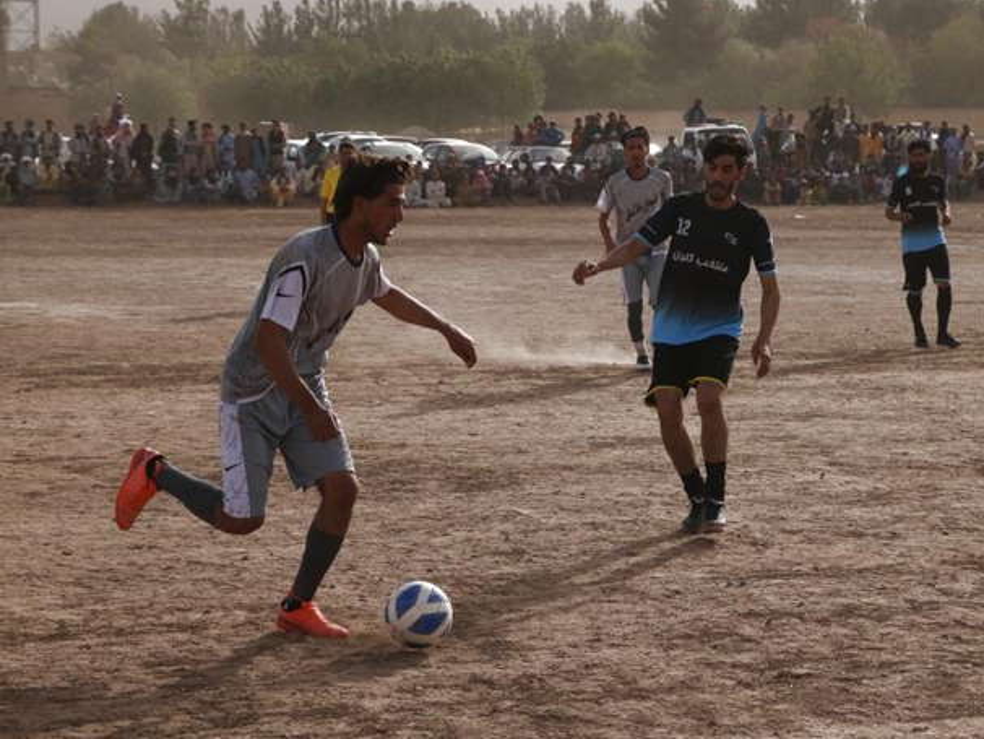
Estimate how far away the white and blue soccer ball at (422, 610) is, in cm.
696.1
